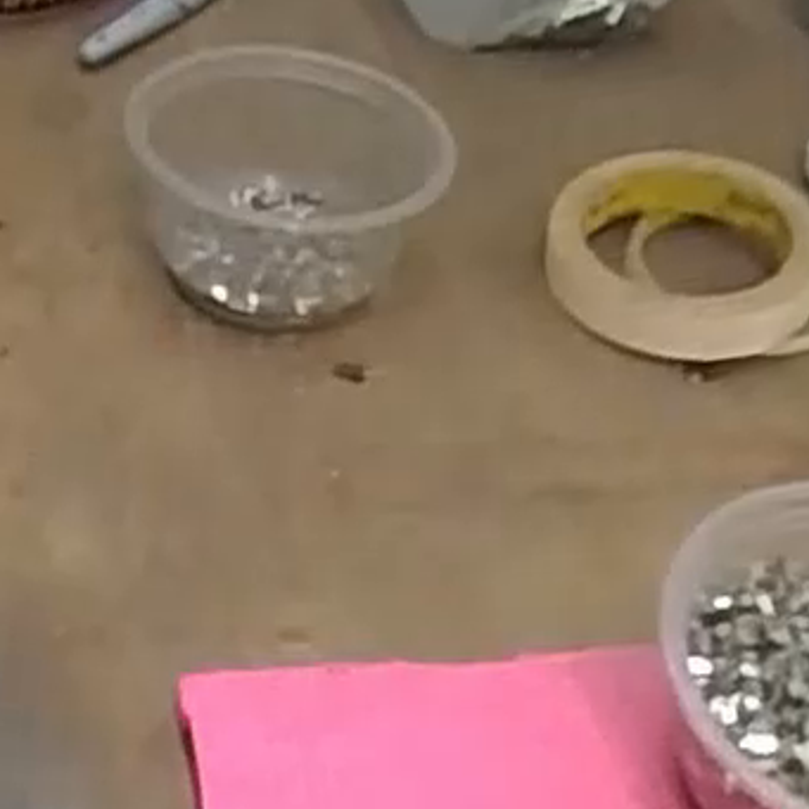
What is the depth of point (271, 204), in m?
0.569
